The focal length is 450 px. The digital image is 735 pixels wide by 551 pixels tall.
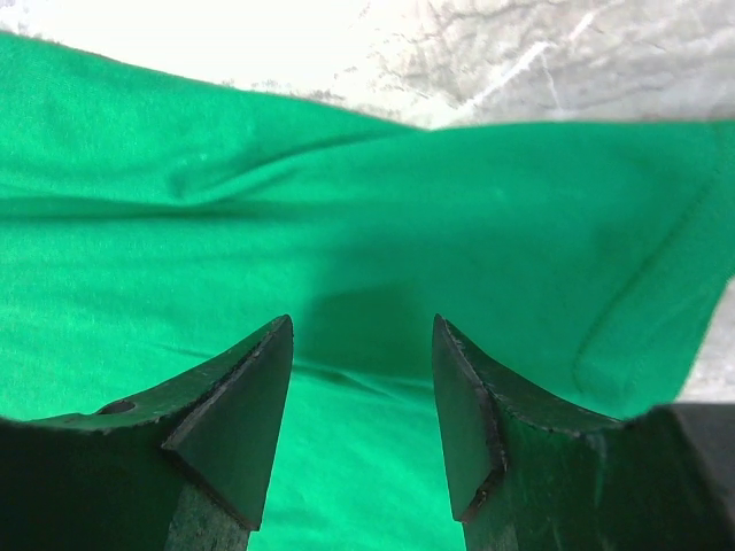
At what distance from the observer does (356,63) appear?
140 millimetres

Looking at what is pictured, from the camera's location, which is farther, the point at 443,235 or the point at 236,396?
the point at 443,235

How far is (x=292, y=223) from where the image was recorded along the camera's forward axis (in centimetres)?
15.8

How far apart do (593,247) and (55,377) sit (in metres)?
0.22

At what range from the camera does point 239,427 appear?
3.70 inches

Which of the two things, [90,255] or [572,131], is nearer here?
[572,131]

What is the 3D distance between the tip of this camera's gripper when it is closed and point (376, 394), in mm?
48

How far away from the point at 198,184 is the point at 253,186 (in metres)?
0.02

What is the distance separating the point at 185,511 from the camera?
70 mm

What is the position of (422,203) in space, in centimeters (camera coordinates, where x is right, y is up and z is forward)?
(1.5, 2.3, 15.1)

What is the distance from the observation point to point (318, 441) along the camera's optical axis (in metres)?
0.20

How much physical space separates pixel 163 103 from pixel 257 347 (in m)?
0.09

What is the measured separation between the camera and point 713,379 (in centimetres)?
17.3

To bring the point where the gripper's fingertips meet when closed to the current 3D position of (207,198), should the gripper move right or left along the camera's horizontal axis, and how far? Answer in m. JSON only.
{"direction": "left", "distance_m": 0.052}

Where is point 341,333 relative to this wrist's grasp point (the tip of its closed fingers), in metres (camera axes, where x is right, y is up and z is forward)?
(-0.008, -0.005, 0.025)

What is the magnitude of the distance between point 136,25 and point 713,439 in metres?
0.17

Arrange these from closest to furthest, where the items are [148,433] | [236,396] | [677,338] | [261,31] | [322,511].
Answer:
1. [148,433]
2. [236,396]
3. [261,31]
4. [677,338]
5. [322,511]

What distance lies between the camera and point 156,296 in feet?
0.57

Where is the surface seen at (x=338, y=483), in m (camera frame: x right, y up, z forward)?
(-0.018, -0.096, 0.205)

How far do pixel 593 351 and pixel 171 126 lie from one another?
6.64 inches

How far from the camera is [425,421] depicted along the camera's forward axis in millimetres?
188

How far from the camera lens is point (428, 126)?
0.474 feet

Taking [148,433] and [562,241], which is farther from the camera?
[562,241]

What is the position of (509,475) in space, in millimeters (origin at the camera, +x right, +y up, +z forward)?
(19, -29, 63)

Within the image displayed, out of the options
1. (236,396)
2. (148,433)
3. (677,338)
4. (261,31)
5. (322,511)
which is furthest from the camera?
(322,511)

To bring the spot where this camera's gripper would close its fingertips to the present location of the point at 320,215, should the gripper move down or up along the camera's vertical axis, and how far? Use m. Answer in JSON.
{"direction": "up", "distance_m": 0.038}

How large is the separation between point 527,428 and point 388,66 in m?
0.12
